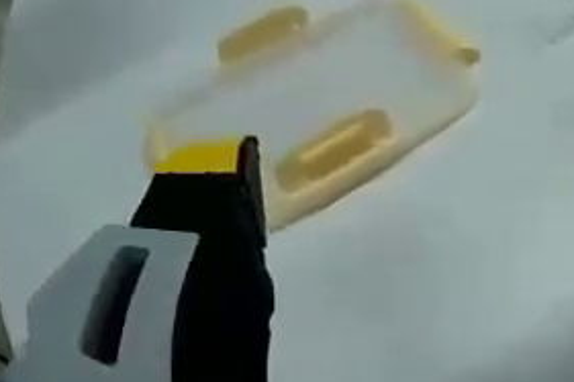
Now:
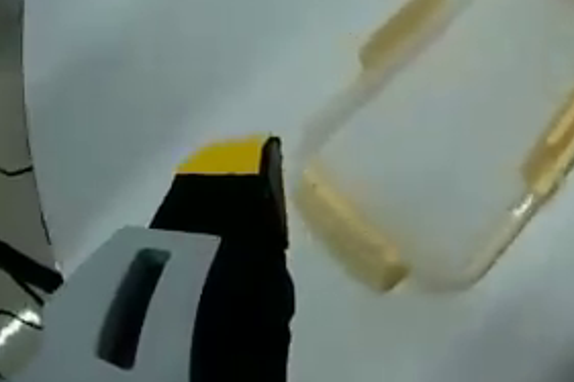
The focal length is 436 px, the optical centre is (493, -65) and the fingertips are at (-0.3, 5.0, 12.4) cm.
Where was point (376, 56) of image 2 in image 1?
[233, 55]
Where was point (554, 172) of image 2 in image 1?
[313, 189]
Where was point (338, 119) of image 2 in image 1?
[193, 96]
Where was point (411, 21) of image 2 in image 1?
[263, 32]
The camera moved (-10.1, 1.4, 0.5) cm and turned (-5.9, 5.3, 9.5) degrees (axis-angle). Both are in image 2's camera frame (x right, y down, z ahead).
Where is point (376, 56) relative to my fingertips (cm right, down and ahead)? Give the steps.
Same point in image 1: (233, 55)
Lens distortion: too large to triangulate
Estimated depth: about 19.8 cm
Right of the camera: about -5.6 cm
Down from the camera: about 5.8 cm
From the fingertips = (right, down, depth) - fingertips = (-5.6, 5.8, 19.8) - (-0.3, 5.0, 12.4) = (-5.3, 0.8, 7.4) cm
Between the fingers? no
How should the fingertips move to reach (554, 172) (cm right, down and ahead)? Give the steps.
Same point in image 1: (313, 189)
Lens distortion: too large to triangulate
Estimated depth: about 15.5 cm
Right of the camera: about 2.4 cm
Down from the camera: about 9.5 cm
From the fingertips = (right, down, depth) - fingertips = (2.4, 9.5, 15.5) - (-0.3, 5.0, 12.4) = (2.7, 4.5, 3.1) cm
Between the fingers? no
